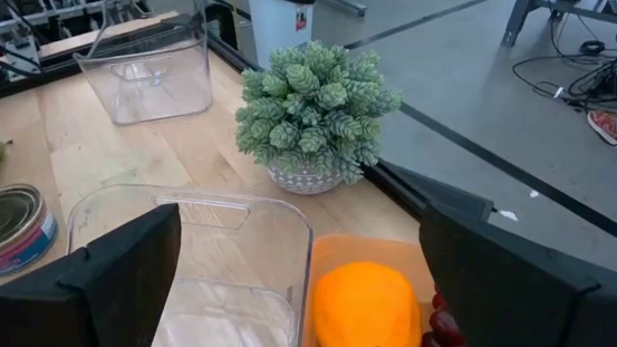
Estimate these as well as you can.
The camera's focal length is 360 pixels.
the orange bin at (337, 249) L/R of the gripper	Right
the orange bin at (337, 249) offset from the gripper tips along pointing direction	5.3 in
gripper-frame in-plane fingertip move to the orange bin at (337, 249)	Right by 1.7 in, then down by 4.1 in
